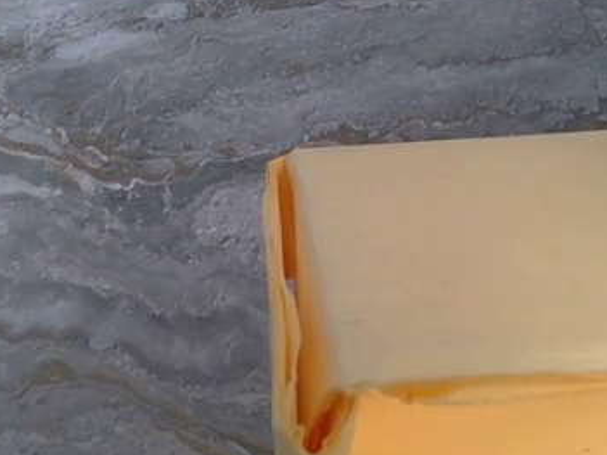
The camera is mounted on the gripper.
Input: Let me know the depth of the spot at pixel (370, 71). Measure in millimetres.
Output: 254 millimetres
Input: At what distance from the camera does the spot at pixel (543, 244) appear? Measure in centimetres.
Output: 6.6 centimetres
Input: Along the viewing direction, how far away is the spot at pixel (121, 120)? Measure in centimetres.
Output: 23.6 centimetres
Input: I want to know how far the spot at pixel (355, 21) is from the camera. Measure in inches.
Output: 10.8 inches
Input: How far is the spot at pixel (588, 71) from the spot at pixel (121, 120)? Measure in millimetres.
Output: 169 millimetres
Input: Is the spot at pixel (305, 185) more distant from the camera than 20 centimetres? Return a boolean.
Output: False
